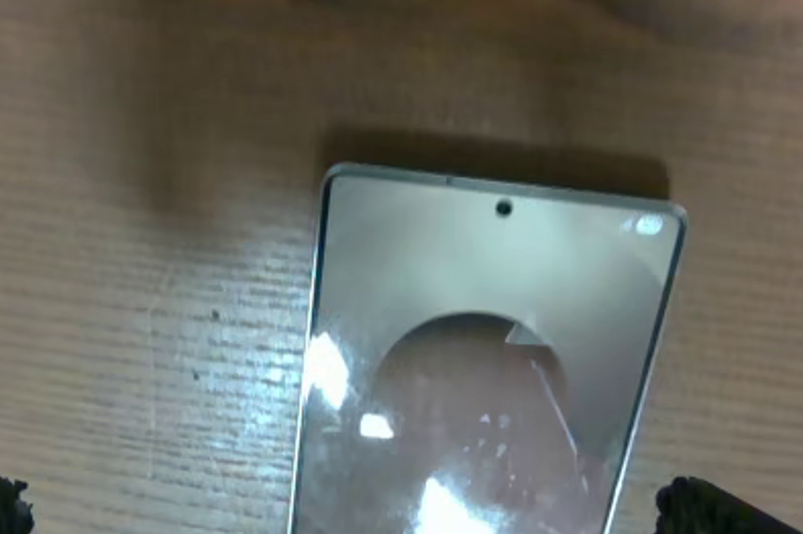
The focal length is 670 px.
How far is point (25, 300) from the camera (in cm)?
16.1
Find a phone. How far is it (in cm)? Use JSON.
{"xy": [492, 282], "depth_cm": 14.4}
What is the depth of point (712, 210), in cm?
14.7
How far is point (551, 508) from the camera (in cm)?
16.3
